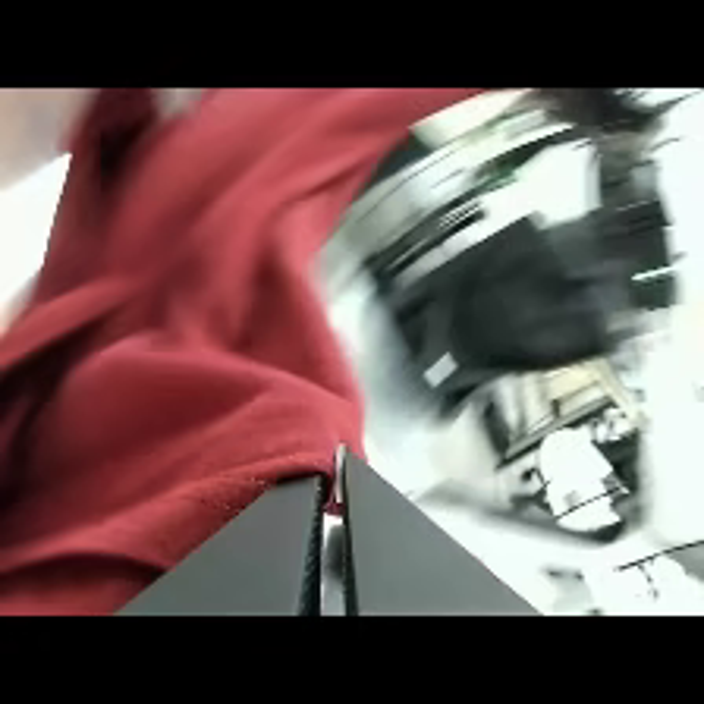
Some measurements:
Estimate the camera's range to the spot at (x=517, y=334). (in meters) No need to be exact. -> approx. 2.1 m
In this photo, does the spot at (x=466, y=325) lie less than 3 m from the point the shot was taken from? Return a boolean. -> true
So is the spot at (x=422, y=331) further from the camera than 1 m, would you say? Return a boolean. -> true
Distance from camera to the spot at (x=551, y=322): does it exceed 5 m? Return a boolean. -> false
